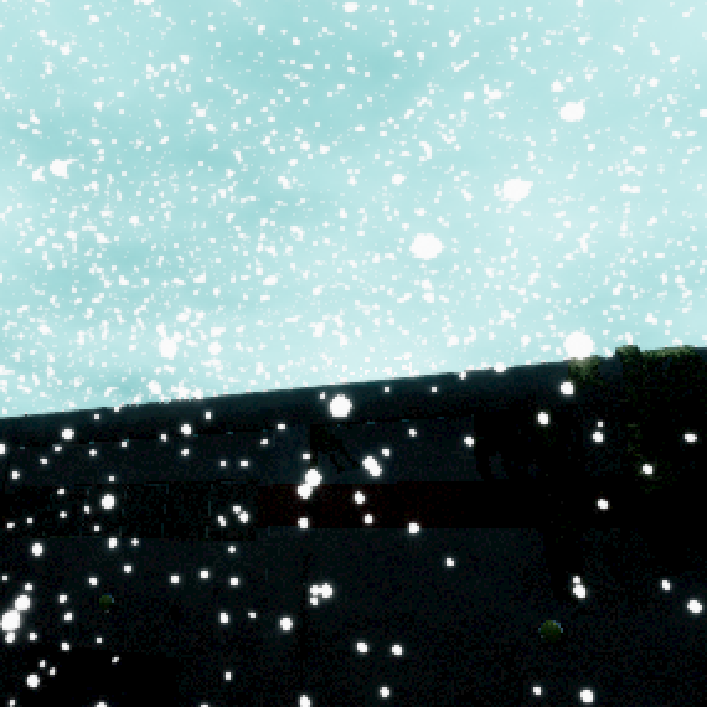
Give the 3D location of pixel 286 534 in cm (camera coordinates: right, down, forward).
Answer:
(-183, 428, 2072)

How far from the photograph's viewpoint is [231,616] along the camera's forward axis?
20869 millimetres

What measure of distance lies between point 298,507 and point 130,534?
18.1ft

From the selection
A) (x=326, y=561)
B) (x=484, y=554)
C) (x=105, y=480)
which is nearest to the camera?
(x=484, y=554)

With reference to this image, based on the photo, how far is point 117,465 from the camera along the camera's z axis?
23870 mm

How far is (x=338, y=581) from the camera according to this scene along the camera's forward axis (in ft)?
65.8

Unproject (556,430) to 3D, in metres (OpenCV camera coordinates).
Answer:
(4.17, 1.47, 19.02)

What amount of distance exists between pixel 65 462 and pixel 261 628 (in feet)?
27.7

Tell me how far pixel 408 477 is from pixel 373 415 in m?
1.65

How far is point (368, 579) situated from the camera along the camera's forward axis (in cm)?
1979

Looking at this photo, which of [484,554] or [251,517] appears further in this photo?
[251,517]

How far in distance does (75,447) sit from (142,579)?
491cm

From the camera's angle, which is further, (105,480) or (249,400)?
(105,480)

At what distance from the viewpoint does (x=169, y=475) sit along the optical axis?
2299cm

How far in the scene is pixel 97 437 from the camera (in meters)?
24.3

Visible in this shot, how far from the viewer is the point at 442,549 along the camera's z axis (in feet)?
63.5

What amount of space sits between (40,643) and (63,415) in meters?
6.37

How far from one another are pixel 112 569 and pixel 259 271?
40.9 feet

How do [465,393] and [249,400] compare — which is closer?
[465,393]

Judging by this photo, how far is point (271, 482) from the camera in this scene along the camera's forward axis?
21.4 metres

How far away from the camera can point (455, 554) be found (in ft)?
63.0

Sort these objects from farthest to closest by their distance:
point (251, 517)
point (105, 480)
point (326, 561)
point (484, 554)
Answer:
point (105, 480)
point (251, 517)
point (326, 561)
point (484, 554)

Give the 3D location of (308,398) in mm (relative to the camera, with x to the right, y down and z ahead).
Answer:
(-1323, 1090, 21701)
